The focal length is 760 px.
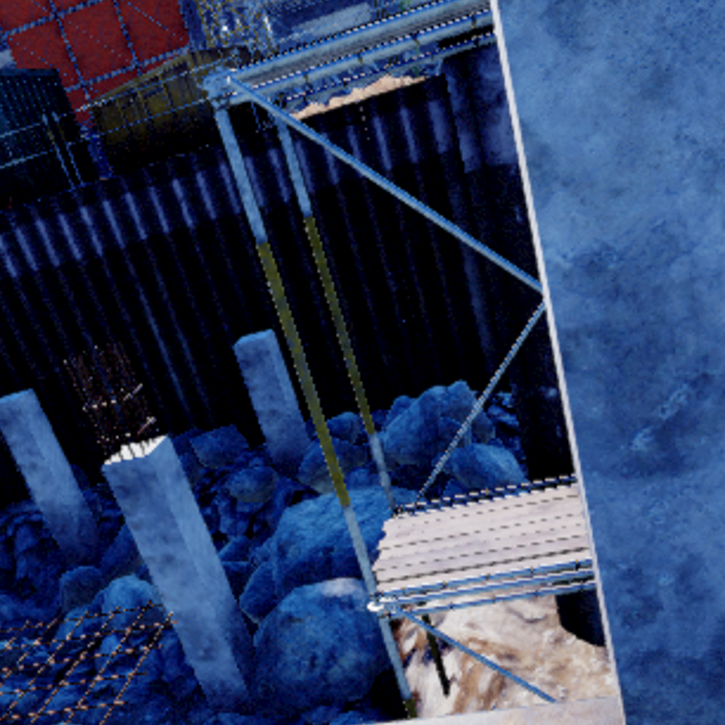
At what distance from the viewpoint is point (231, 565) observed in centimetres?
1172

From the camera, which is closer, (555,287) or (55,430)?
(555,287)

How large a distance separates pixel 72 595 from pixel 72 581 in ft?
1.09

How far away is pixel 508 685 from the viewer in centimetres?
723

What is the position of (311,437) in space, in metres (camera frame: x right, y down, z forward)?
(-1.04, 1.61, 15.50)

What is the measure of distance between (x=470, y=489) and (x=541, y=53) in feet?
30.7

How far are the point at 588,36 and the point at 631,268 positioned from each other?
0.63 metres

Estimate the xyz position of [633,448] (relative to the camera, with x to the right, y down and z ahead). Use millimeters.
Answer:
(895, 295, 2466)

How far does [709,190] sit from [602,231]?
0.30 m

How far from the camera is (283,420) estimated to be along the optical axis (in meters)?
13.6

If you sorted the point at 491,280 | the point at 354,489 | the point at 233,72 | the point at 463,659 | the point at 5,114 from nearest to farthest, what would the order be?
the point at 233,72 < the point at 491,280 < the point at 463,659 < the point at 354,489 < the point at 5,114

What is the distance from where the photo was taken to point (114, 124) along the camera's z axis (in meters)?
17.5

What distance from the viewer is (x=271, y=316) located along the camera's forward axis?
15.7 metres

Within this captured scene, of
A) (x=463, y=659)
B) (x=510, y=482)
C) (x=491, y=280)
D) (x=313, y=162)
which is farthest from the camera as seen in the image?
(x=313, y=162)

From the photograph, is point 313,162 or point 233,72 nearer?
point 233,72

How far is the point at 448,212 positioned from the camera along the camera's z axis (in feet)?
48.0

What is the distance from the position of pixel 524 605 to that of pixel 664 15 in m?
7.48

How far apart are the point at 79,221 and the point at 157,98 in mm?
2962

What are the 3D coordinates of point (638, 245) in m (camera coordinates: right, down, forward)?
(0.81, -0.33, 2.29)

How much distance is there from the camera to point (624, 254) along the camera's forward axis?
7.57 feet

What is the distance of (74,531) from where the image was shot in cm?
1496

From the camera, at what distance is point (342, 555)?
1027cm
